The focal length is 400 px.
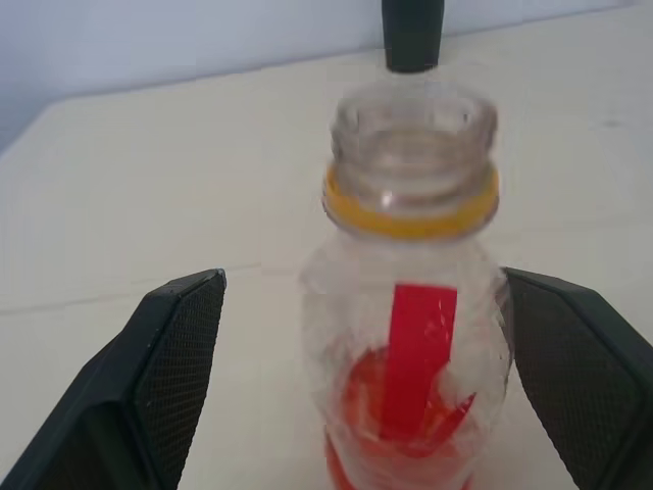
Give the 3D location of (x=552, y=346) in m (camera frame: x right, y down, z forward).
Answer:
(0.043, 0.019, 0.076)

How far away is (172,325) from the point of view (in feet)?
0.227

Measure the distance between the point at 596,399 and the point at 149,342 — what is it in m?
0.074

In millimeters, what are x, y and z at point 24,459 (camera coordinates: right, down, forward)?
(-40, 28, 52)

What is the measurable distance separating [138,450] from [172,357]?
1.5 centimetres

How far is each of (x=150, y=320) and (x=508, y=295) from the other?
0.075 meters

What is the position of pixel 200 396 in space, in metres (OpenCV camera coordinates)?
(-0.025, 0.030, 0.081)

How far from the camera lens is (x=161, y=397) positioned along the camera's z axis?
64mm

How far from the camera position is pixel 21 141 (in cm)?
51.0

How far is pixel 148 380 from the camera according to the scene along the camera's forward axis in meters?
0.060

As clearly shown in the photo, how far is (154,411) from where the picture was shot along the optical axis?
0.062 metres

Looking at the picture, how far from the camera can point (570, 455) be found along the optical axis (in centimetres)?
7.1

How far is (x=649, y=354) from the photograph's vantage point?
0.202ft

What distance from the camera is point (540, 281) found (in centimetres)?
8.3

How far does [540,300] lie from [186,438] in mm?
73

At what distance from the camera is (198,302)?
0.083 m
